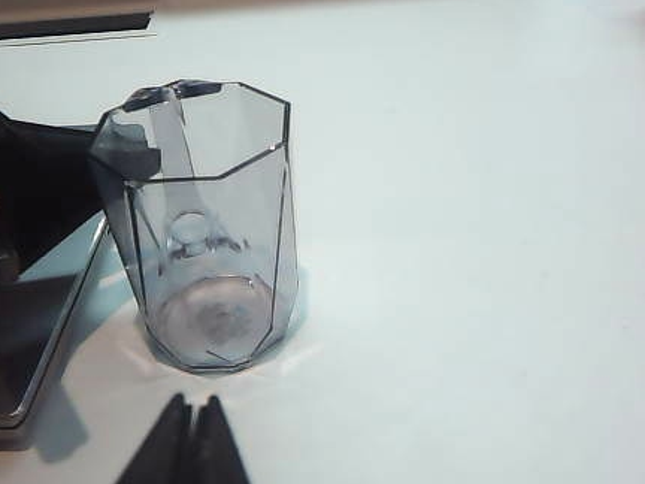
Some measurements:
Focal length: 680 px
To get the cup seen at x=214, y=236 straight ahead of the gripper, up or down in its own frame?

It's down.

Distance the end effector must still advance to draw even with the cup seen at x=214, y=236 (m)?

0.130 meters along the approach axis.

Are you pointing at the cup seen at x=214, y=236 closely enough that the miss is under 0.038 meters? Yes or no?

No.

